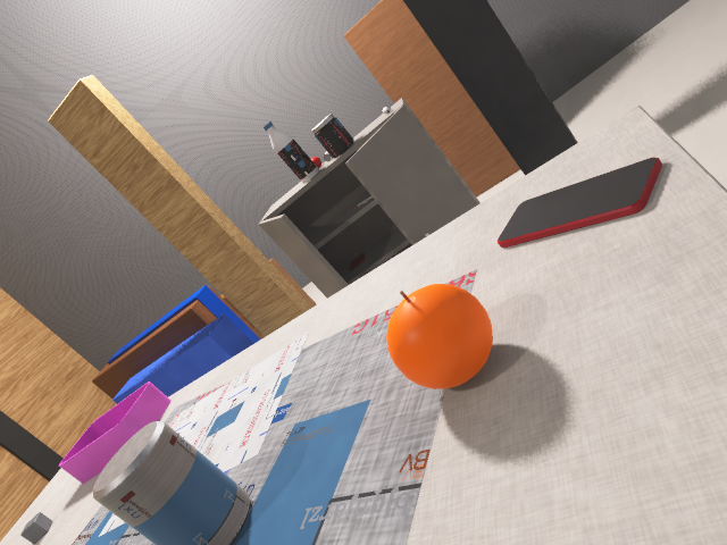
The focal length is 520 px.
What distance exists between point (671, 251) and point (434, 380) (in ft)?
0.589

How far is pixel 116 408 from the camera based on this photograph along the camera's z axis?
95.1cm

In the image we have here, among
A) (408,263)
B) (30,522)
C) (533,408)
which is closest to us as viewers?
(533,408)

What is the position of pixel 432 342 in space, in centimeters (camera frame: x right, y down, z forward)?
(4.6, 4.7, 34.7)

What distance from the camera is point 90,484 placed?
2.817ft

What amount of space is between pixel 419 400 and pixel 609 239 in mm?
193

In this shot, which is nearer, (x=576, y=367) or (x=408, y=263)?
(x=576, y=367)

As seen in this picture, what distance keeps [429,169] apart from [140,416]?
3.284 feet

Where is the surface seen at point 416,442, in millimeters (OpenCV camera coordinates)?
(38, 121, 367)

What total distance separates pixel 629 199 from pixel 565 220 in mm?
56

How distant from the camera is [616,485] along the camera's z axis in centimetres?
24.3

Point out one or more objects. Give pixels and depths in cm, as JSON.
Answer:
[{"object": "cube", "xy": [36, 528], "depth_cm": 80.5}, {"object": "can", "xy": [172, 491], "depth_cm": 40.3}, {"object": "bin", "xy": [117, 436], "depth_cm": 82.7}, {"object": "phone", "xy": [583, 203], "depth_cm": 45.0}]

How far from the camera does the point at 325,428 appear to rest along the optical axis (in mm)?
470

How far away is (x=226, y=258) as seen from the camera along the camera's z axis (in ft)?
6.752

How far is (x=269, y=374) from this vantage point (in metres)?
0.680

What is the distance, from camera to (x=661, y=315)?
0.305 m

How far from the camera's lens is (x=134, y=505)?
39.5cm

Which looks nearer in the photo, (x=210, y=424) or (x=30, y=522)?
(x=210, y=424)
